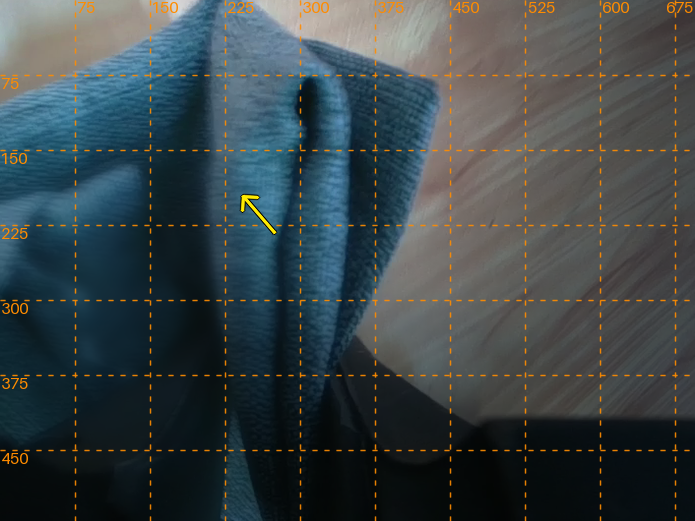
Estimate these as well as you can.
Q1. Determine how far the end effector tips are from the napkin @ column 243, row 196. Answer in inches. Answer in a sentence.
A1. The napkin @ column 243, row 196 is located 2.0 inches from the end effector's fingertips.

